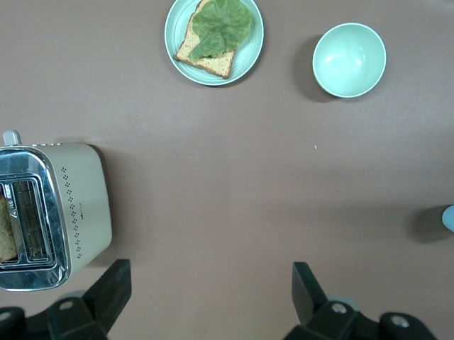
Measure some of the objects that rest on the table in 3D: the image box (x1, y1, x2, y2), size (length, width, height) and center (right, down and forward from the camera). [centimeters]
mint green bowl: [313, 23, 386, 98]; [13.4, 12.7, 4.7]; [23.6, -21.2, 54.1] cm

